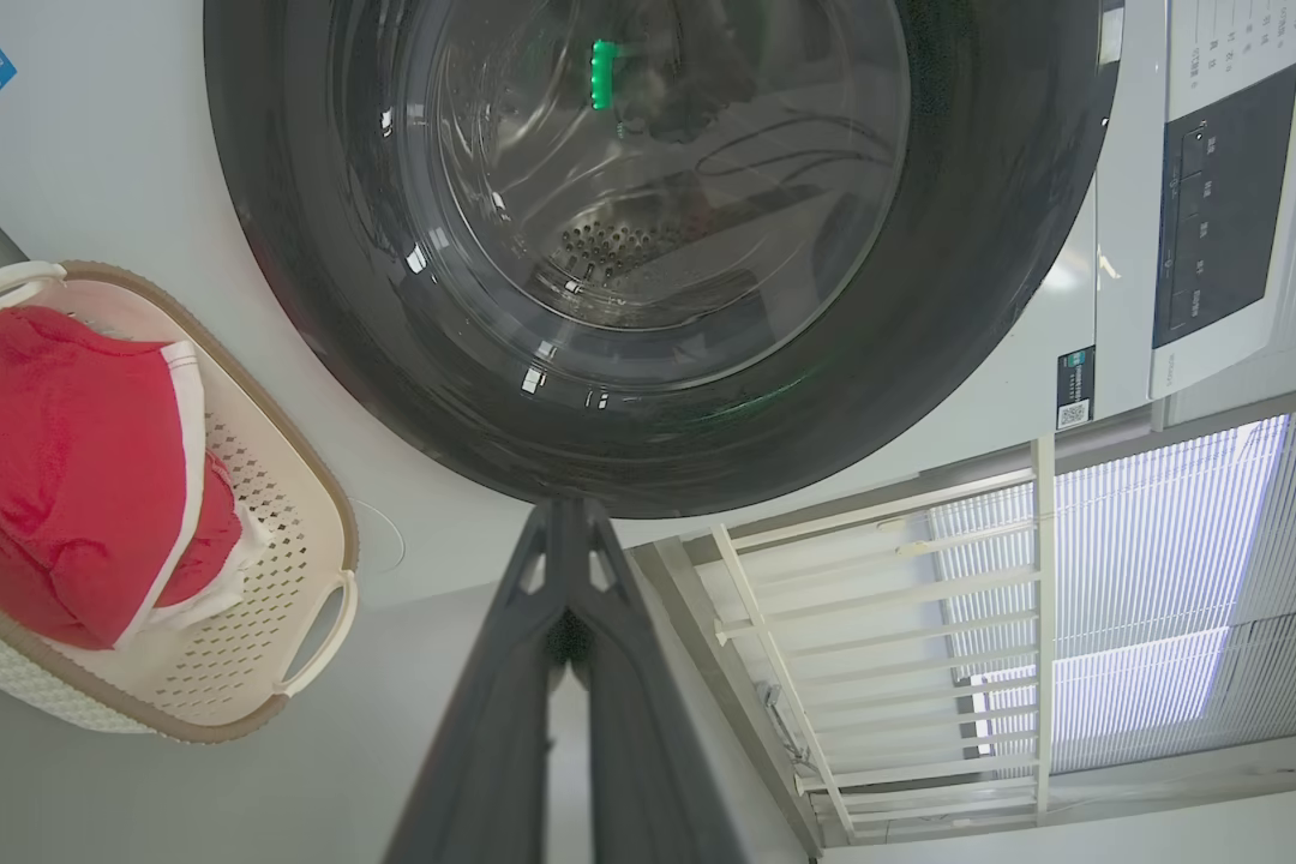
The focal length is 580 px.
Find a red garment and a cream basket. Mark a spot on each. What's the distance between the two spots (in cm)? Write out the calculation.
Red garment: pixel (57, 412), depth ~ 33.3 cm
Cream basket: pixel (201, 682), depth ~ 41.1 cm
Gap across the image ~ 19.8 cm
Depth gap = 41.1 - 33.3 = 7.8 cm
Distance = sqrt(gap across the image**2 + depth gap**2) = sqrt(19.8**2 + 7.8**2) = 21.3 cm
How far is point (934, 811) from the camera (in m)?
1.916
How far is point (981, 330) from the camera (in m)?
0.339
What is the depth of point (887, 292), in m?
0.352
